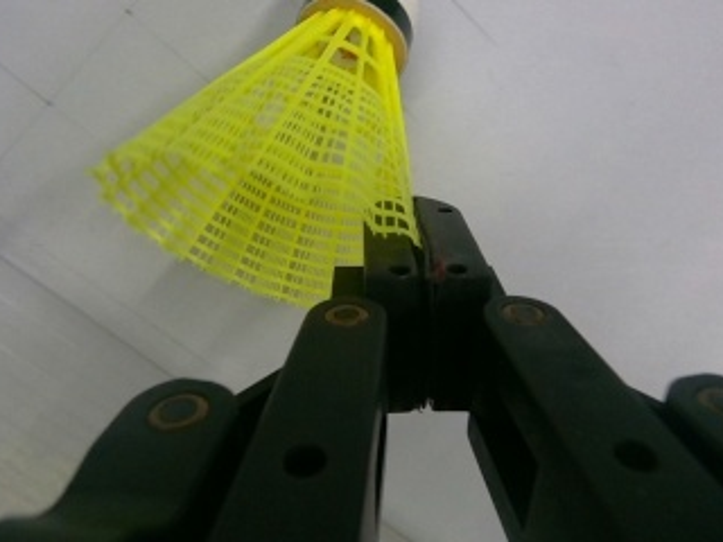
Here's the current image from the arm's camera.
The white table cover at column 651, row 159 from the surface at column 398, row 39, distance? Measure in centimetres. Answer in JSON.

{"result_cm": 9.3}

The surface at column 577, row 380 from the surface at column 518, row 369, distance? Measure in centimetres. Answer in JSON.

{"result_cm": 0.7}

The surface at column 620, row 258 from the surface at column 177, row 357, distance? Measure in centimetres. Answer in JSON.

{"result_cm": 13.4}

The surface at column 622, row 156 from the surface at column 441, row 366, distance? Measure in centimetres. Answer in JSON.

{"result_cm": 10.1}

